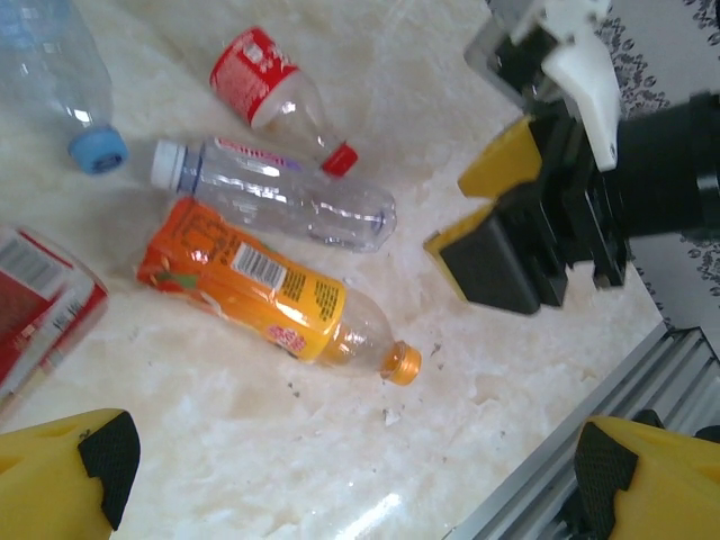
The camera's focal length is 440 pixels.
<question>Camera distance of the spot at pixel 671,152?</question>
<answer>17.8 centimetres</answer>
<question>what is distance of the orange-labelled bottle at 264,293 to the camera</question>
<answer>27.3 centimetres</answer>
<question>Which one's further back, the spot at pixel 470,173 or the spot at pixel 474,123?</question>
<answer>the spot at pixel 474,123</answer>
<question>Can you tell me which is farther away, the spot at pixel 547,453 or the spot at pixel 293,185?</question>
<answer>the spot at pixel 547,453</answer>
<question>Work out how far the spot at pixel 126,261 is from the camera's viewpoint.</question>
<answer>29.5 centimetres</answer>
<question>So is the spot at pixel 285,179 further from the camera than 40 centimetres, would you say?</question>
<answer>no</answer>
